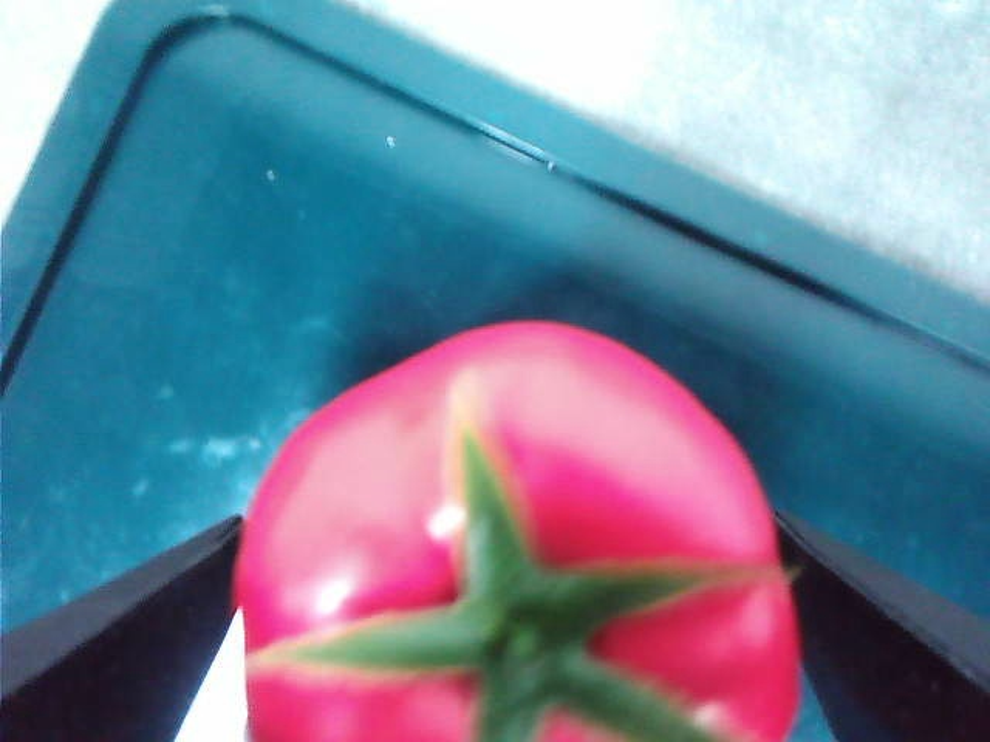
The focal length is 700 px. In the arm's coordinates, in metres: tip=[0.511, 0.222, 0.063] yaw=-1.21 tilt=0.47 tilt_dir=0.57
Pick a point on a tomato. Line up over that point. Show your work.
Tomato: at (514, 541)
Spot straight below the gripper: (512, 536)
Offset right in the picture ~ 0.005 m
Offset up in the picture ~ 0.007 m
Picture right, in the arm's axes = (cos(yaw), sin(yaw)) = (cos(-1.21), sin(-1.21)) = (0.353, -0.936)
Picture up, in the arm's axes = (-sin(yaw), cos(yaw)) = (0.936, 0.353)
Move = offset right * picture right + offset up * picture up = 0.005 * (0.353, -0.936) + 0.007 * (0.936, 0.353) = (0.008, -0.002) m
Goal = tip + move = (0.511, 0.222) + (0.008, -0.002) = (0.519, 0.220) m
Distance to move = sqrt(0.008**2 + (-0.002)**2) = 0.008 m
Lined up to begin with (within 0.02 m)? 0.008 < 0.02, so yes
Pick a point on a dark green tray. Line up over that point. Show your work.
Dark green tray: at (276, 197)
Spot straight below the gripper: (512, 536)
Offset right in the picture ~ -0.049 m
Offset up in the picture ~ 0.066 m
Picture right, in the arm's axes = (cos(yaw), sin(yaw)) = (cos(-1.21), sin(-1.21)) = (0.353, -0.936)
Picture up, in the arm's axes = (-sin(yaw), cos(yaw)) = (0.936, 0.353)
Move = offset right * picture right + offset up * picture up = -0.049 * (0.353, -0.936) + 0.066 * (0.936, 0.353) = (0.044, 0.069) m
Goal = tip + move = (0.511, 0.222) + (0.044, 0.069) = (0.555, 0.291) m
Distance to move = sqrt(0.044**2 + 0.069**2) = 0.082 m
Lined up to begin with (within 0.02 m)? 0.082 >= 0.02, so no
